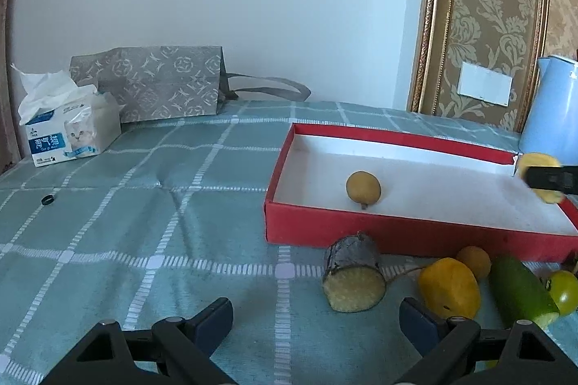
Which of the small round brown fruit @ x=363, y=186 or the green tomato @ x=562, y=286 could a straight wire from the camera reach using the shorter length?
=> the green tomato
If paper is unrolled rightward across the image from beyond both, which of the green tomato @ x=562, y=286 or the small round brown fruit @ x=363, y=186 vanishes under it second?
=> the green tomato
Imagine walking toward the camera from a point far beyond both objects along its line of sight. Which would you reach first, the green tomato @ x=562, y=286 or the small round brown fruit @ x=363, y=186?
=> the small round brown fruit
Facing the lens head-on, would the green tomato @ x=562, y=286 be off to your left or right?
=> left
